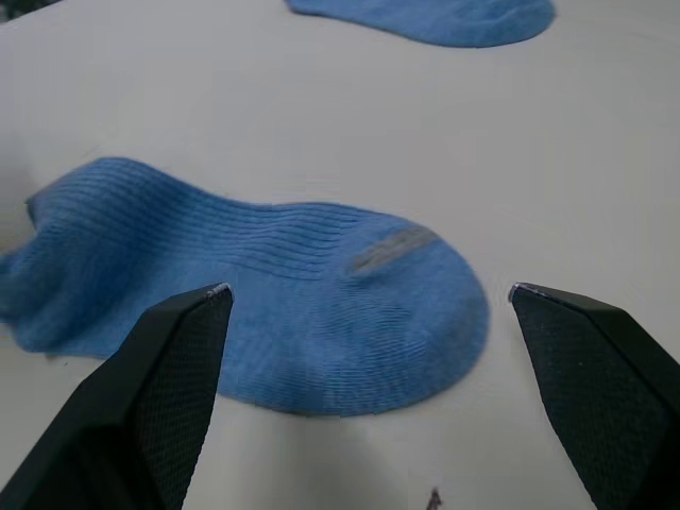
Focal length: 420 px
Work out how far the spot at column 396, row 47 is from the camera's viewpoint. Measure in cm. 25.5 cm
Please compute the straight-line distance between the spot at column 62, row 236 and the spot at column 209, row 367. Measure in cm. 9.2 cm
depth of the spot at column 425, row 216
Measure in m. 0.157 m
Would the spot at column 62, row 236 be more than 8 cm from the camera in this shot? yes
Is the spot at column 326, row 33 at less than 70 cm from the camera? yes
